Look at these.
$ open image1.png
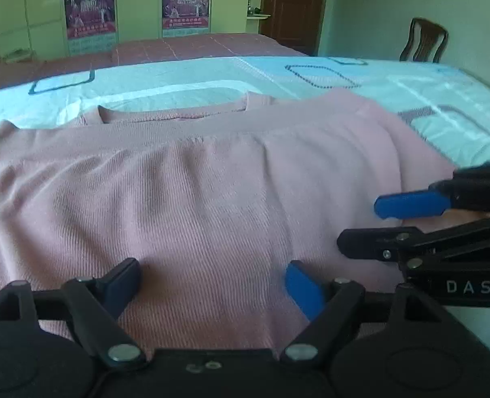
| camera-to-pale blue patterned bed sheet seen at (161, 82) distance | 378 mm |
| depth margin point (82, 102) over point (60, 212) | 150 mm |
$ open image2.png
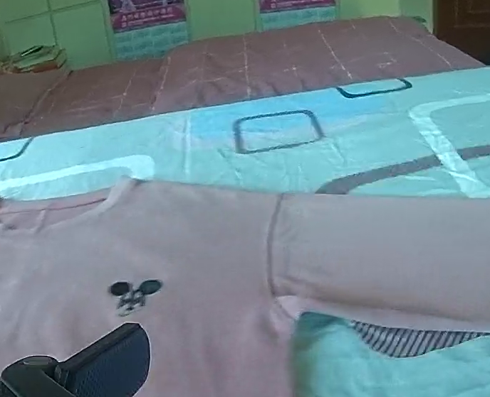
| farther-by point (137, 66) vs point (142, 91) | 271 mm |
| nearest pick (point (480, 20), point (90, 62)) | Point (90, 62) |
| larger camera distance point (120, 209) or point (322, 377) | Point (120, 209) |
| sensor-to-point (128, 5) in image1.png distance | 1791 mm |
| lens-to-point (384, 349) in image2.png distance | 330 mm |
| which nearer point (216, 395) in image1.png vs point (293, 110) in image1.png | Point (216, 395) in image1.png |
